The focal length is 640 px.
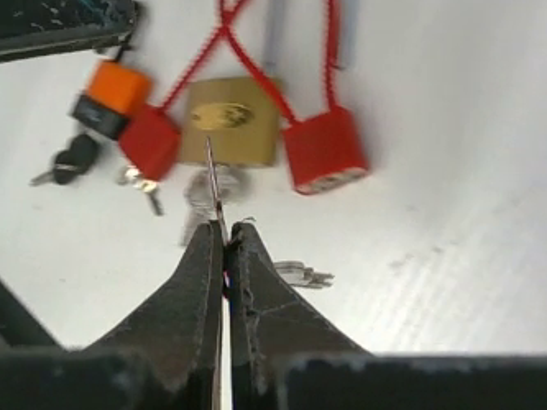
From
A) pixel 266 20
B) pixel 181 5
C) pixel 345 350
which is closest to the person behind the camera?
pixel 345 350

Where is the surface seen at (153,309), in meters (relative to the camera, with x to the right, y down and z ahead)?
(-0.018, 0.015, 0.094)

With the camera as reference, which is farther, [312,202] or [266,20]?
[266,20]

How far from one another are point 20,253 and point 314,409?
434mm

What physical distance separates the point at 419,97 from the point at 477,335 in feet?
0.335

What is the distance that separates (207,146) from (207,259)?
0.207m

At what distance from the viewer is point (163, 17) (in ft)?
1.253

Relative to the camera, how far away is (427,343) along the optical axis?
26.6 centimetres

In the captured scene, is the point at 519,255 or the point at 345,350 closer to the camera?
the point at 345,350

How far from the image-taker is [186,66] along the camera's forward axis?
0.365m

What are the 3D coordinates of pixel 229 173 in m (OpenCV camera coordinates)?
(-0.023, -0.017, 0.330)

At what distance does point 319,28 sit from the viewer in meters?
0.317

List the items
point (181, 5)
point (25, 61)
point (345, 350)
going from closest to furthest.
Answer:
1. point (345, 350)
2. point (181, 5)
3. point (25, 61)

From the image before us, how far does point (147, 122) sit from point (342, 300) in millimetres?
147

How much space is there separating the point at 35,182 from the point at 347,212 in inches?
9.36

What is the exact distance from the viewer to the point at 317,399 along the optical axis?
1.34 inches

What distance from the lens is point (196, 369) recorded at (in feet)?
0.227

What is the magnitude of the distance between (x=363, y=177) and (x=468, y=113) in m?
0.053

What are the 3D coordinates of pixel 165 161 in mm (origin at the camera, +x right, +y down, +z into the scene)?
(-59, -24, 347)

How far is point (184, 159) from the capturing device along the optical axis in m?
0.340

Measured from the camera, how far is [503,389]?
35 millimetres

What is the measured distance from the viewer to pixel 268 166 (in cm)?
31.7

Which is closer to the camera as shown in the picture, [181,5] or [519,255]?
[519,255]
